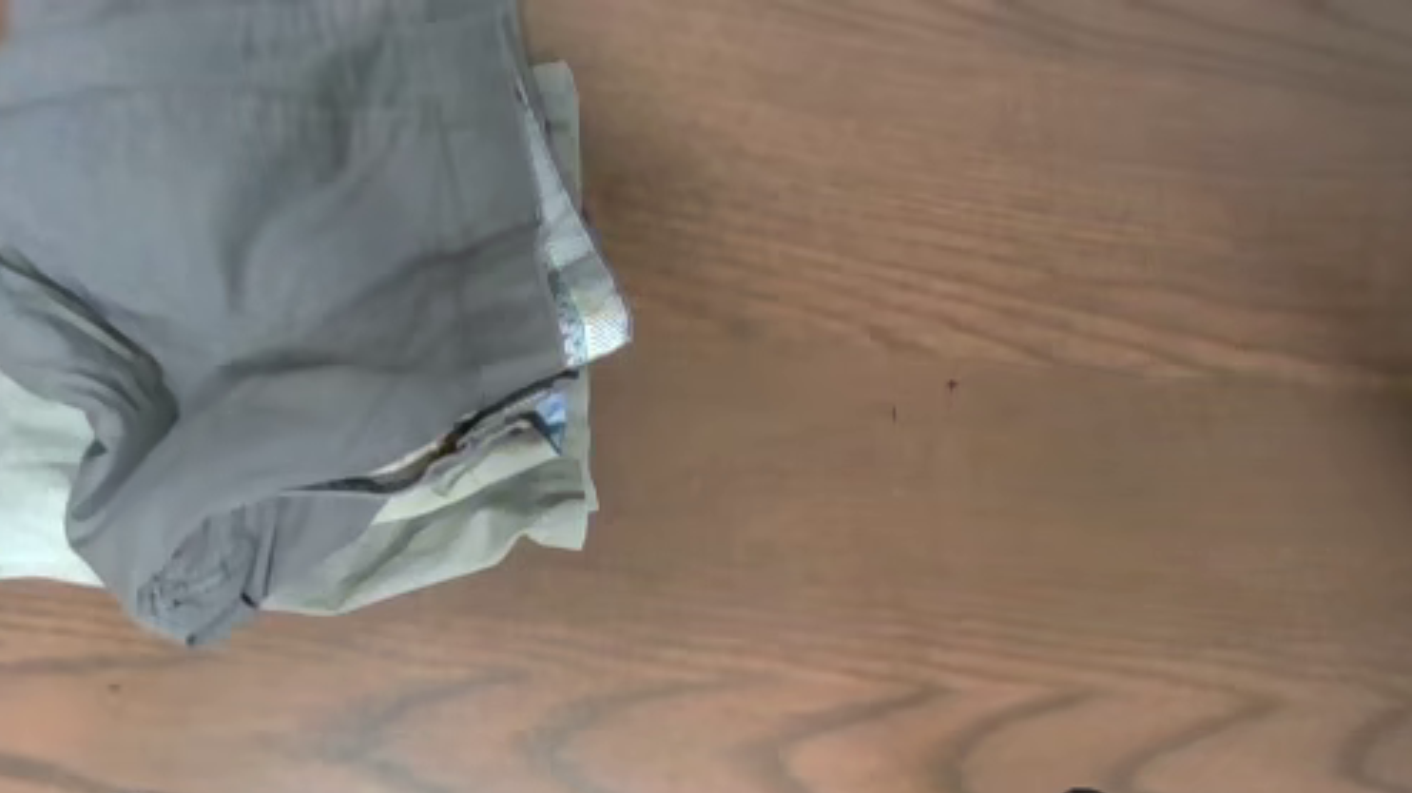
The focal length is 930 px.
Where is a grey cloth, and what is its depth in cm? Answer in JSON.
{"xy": [212, 203], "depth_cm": 39.7}
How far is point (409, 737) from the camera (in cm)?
44.2
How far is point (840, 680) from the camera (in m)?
0.472
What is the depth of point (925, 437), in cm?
49.8
